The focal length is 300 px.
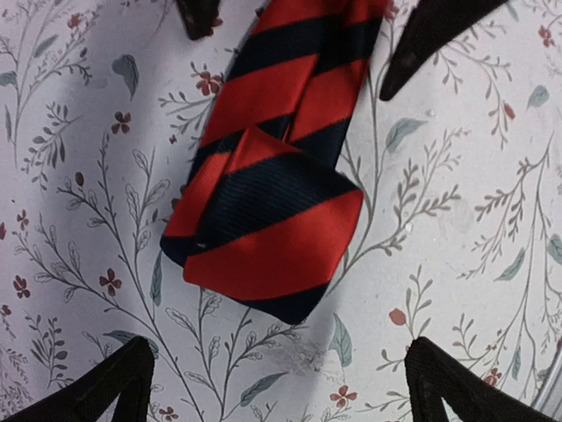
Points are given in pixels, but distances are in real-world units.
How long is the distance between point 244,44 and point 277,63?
0.02m

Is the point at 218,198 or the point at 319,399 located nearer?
the point at 218,198

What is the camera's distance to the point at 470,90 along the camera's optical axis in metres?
0.13

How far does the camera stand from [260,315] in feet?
0.45

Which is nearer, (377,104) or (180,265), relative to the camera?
(180,265)

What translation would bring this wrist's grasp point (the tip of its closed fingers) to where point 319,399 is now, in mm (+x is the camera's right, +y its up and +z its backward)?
(22, -54, -47)

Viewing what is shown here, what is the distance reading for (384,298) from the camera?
0.14 meters

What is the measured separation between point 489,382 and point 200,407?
7.21 inches

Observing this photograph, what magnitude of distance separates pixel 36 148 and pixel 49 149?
0.01m

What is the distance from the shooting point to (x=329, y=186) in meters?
0.09

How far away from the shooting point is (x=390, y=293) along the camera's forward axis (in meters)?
0.14

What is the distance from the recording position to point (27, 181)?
0.450ft

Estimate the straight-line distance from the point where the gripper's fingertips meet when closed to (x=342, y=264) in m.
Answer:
0.06

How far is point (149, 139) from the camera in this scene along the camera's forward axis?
0.444 feet

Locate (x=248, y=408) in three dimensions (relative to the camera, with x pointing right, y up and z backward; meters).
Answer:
(-0.017, -0.112, -0.141)

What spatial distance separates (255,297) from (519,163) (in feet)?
0.53

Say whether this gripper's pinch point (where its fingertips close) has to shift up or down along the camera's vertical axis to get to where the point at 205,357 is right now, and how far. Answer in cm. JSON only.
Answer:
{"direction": "down", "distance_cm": 2.7}

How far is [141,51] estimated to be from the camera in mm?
133

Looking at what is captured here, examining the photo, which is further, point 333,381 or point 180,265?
point 333,381

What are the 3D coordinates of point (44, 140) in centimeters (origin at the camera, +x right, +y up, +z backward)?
(-13.8, 3.9, -13.6)

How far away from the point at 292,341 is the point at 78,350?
13.2cm

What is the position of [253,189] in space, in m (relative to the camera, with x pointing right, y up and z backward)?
(-0.007, 0.005, -0.086)

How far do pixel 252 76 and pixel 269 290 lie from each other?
0.301 ft

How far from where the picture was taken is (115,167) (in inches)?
5.36

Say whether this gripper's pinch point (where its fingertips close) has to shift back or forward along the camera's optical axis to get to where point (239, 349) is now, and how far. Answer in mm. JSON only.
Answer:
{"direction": "forward", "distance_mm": 46}
